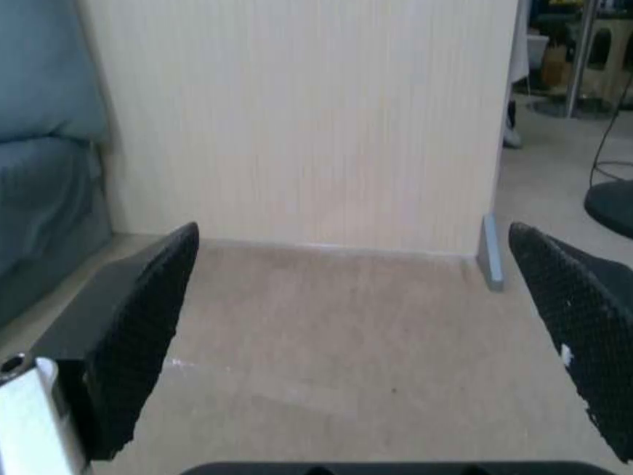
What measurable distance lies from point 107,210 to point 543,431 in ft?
4.307

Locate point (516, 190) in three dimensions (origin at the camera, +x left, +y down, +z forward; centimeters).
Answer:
(-83.7, -14.7, 145.4)

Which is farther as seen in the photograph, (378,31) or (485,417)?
(378,31)

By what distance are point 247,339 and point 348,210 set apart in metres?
0.426

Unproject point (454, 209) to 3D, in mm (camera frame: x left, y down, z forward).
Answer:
(-397, -61, 1007)

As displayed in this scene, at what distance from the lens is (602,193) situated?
1.296 metres

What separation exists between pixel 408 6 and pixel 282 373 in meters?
0.697

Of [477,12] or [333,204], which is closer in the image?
[477,12]

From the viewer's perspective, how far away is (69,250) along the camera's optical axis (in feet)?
3.496

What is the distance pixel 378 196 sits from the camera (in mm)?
1039

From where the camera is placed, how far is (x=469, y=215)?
1006 millimetres

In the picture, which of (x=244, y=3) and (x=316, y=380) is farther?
(x=244, y=3)

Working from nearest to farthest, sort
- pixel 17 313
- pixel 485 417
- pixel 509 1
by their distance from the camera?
pixel 485 417, pixel 509 1, pixel 17 313

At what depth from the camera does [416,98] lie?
35.68 inches

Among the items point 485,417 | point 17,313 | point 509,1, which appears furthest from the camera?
point 17,313

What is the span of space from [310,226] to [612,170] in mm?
1539

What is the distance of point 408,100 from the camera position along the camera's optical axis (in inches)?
35.90

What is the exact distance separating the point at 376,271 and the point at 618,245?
2.598 ft

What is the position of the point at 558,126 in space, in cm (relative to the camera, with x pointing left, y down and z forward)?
(-158.5, -54.4, 225.5)

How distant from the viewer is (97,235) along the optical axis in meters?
1.172

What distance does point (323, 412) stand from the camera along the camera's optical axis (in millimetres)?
679

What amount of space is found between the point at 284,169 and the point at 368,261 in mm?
330

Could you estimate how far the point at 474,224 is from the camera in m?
1.013
